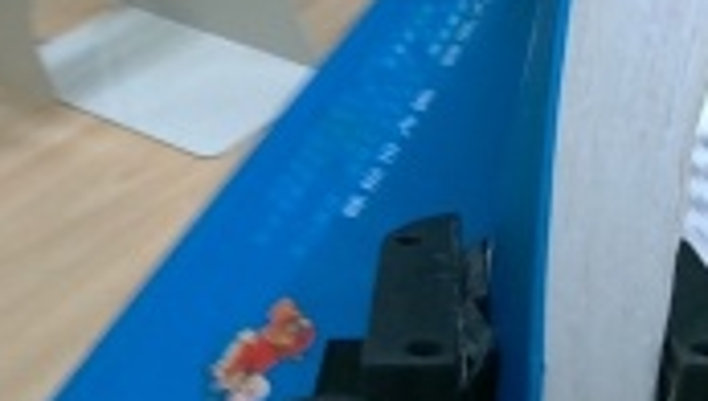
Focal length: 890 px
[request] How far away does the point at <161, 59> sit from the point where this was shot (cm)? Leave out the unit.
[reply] 45
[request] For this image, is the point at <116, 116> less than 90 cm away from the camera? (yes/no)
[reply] yes
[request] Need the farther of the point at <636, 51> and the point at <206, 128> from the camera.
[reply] point at <206, 128>
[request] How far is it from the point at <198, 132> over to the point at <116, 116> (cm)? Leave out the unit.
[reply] 4
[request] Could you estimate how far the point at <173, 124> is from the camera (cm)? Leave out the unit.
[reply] 40
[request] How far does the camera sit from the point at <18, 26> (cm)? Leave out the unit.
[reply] 37
